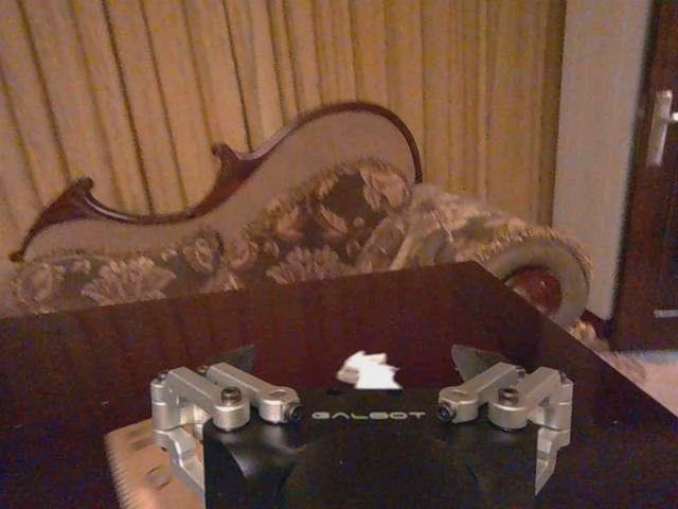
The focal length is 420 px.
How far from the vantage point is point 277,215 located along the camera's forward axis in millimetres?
1502

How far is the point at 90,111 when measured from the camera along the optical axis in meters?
2.02

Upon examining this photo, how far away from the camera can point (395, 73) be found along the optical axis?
215.1 centimetres

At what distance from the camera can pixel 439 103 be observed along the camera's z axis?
7.286 ft

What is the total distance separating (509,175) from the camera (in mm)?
2386

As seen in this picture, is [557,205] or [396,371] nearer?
[396,371]

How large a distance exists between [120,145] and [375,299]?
2035 mm

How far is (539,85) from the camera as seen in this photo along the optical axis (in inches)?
88.50

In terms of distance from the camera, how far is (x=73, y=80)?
77.56 inches

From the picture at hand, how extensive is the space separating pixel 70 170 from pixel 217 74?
2.965ft

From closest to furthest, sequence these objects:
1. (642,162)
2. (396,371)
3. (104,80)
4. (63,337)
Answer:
(396,371), (63,337), (642,162), (104,80)

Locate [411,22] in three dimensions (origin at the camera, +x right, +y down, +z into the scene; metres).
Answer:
(0.390, -1.189, 2.084)

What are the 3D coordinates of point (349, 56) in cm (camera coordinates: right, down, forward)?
(7.4, -102.2, 209.9)

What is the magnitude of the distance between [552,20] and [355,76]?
3.536ft

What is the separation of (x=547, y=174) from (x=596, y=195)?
71.4 cm

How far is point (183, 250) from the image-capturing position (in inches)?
59.95

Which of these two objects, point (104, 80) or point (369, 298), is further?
point (104, 80)

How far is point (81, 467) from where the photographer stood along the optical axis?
0.987 ft

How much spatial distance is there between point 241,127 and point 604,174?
166.3cm

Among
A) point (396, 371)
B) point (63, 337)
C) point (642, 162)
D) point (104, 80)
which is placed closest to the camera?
point (396, 371)

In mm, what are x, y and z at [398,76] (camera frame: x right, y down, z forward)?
(336, -943, 2156)

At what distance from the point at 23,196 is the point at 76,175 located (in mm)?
301
